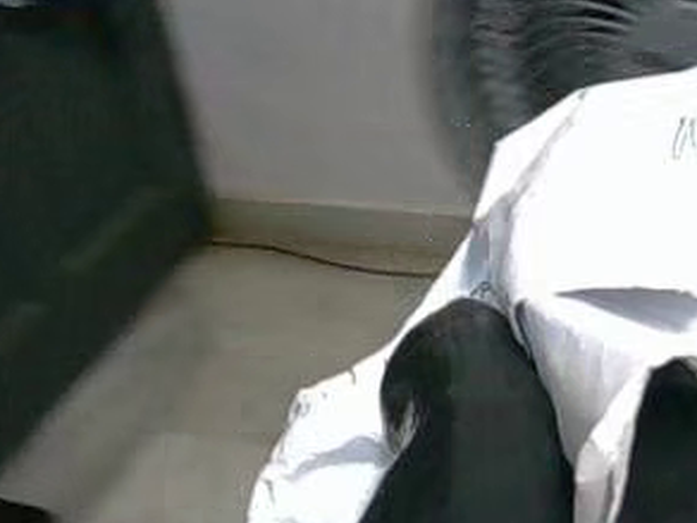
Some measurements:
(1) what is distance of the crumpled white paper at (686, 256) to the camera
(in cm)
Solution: 8.3 cm.
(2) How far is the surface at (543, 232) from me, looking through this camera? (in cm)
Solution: 8.9 cm.
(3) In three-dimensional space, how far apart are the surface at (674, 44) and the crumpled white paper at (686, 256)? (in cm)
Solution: 40.9 cm.
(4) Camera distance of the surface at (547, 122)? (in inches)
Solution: 4.4 in.
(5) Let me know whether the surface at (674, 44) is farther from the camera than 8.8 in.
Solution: Yes.
